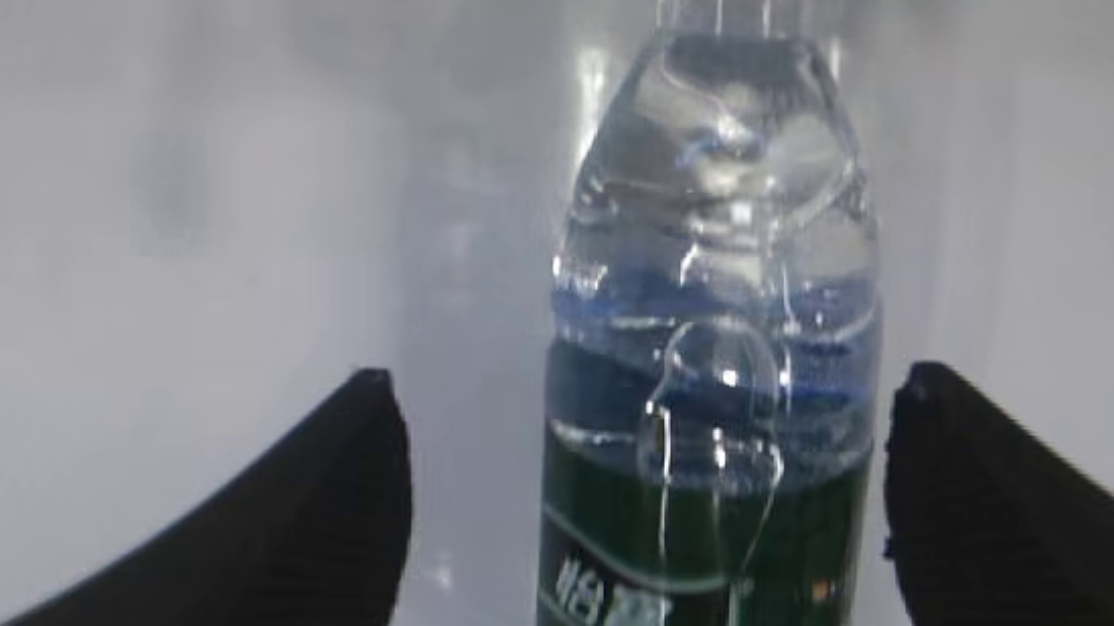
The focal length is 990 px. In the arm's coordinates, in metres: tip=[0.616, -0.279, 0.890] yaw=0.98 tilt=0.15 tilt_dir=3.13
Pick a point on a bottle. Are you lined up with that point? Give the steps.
Bottle: at (713, 371)
Going straight down, the gripper lands at: (659, 259)
Gap right in the image ~ 0.010 m
Gap up in the image ~ -0.016 m
Image right, in the arm's axes = (cos(yaw), sin(yaw)) = (cos(0.98), sin(0.98)) = (0.557, 0.830)
Image up, in the arm's axes = (-sin(yaw), cos(yaw)) = (-0.830, 0.557)
Move = gap right * image right + gap up * image up = 0.010 * (0.557, 0.830) + (-0.016) * (-0.830, 0.557) = (0.019, -0.001) m
Goal = tip + move = (0.616, -0.279) + (0.019, -0.001) = (0.635, -0.280) m
Distance to move = sqrt(0.019**2 + (-0.001)**2) = 0.019 m
Lined up (within 0.02 m)? 0.019 < 0.02, so yes
